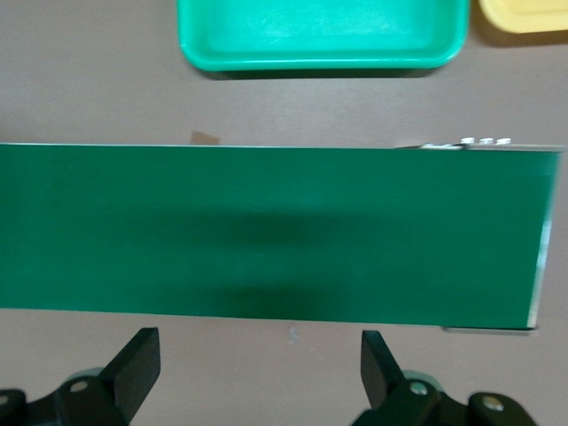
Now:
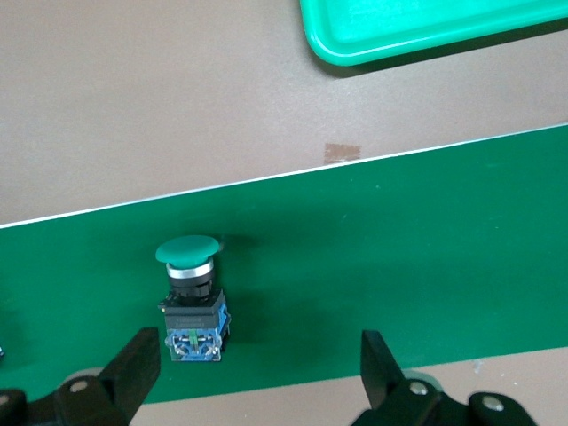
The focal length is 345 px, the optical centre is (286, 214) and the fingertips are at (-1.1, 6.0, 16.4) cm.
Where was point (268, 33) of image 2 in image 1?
[159, 31]
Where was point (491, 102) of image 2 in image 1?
[329, 121]
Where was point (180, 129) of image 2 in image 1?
[78, 94]
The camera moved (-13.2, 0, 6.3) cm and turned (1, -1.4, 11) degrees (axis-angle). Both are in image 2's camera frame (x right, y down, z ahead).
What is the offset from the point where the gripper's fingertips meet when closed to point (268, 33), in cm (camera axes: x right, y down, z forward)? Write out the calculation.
Match in image 1: (159, 31)
Lens distortion: small
Without the rotation = (159, 31) rotated by (-1, 1.4, -11) degrees = (138, 67)
Disparity in x = 138 - 268 = -130 px
Pixels from centre = 138 - 286 = -148 px
Depth = (focal length * move right - pixels from centre * move ahead) / disparity = (345 * (-13.2) - (-148) * 6.3) / (-130) = (-4554 - (-932.4)) / (-130) = -3621.6 / (-130) = 27.9 cm
Right of the camera ≈ -1.5 cm
Down from the camera ≈ -14.9 cm
Offset = (right, down, depth) - fingertips = (-1.5, -14.9, 27.9) - (-1.1, 6.0, 16.4) = (-0.4, -20.9, 11.5) cm
Between the fingers? no
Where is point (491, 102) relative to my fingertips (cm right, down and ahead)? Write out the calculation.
Match in image 1: (329, 121)
Lens distortion: small
Without the rotation = (329, 121) rotated by (-1, 1.4, -11) degrees = (319, 120)
Disparity in x = 319 - 491 = -172 px
Pixels from centre = 319 - 286 = 33 px
Depth = (focal length * move right - pixels from centre * move ahead) / disparity = (345 * (-13.2) - 33 * 6.3) / (-172) = (-4554 - 207.9) / (-172) = -4761.9 / (-172) = 27.7 cm
Right of the camera ≈ 16.7 cm
Down from the camera ≈ -9.1 cm
Offset = (right, down, depth) - fingertips = (16.7, -9.1, 27.7) - (-1.1, 6.0, 16.4) = (17.8, -15.1, 11.3) cm
Between the fingers? no
